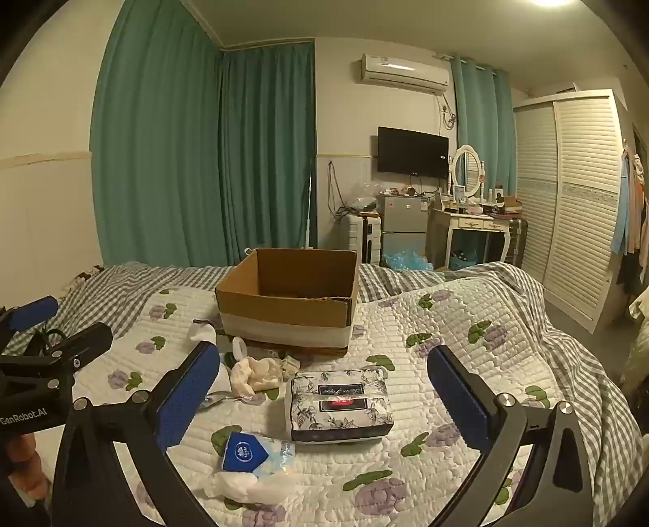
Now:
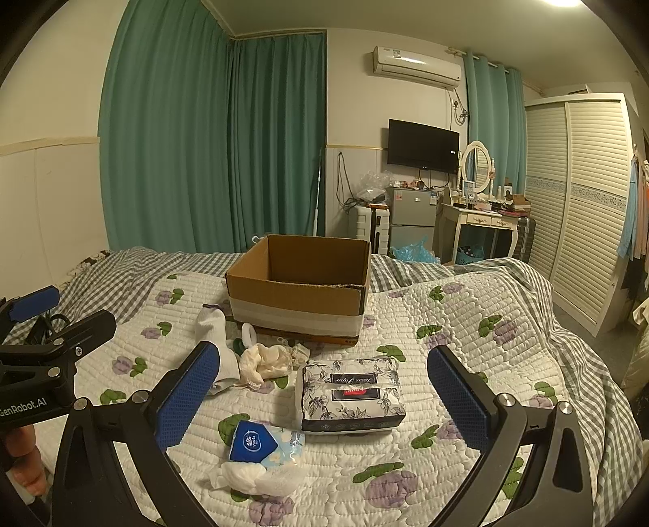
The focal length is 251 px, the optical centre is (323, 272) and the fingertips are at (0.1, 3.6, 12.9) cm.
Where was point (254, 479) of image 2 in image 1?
[246, 488]
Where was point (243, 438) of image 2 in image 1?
[235, 448]
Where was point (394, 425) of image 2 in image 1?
[383, 434]
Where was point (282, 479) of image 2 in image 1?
[273, 488]
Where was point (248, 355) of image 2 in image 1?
[239, 368]
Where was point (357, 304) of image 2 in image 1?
[344, 316]
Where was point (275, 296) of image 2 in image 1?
[264, 310]
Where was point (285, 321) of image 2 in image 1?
[275, 334]
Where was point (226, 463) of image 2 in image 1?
[219, 473]
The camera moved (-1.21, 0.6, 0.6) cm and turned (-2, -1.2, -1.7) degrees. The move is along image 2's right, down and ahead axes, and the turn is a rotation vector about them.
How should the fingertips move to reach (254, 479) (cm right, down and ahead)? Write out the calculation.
In image 1: (246, 488)
Lens distortion: too large to triangulate
Depth ≈ 16.5 cm
Right of the camera ≈ -6.4 cm
Down from the camera ≈ 19.1 cm
From the fingertips = (right, down, depth) - fingertips = (-6.4, 19.1, 16.5) - (0.1, 3.6, 12.9) = (-6.5, 15.5, 3.6) cm
Between the fingers? no
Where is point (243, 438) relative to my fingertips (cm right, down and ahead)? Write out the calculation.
In image 1: (235, 448)
Lens distortion: too large to triangulate
Depth ≈ 21.0 cm
Right of the camera ≈ -8.3 cm
Down from the camera ≈ 17.3 cm
From the fingertips = (right, down, depth) - fingertips = (-8.3, 17.3, 21.0) - (0.1, 3.6, 12.9) = (-8.4, 13.7, 8.1) cm
Between the fingers? no
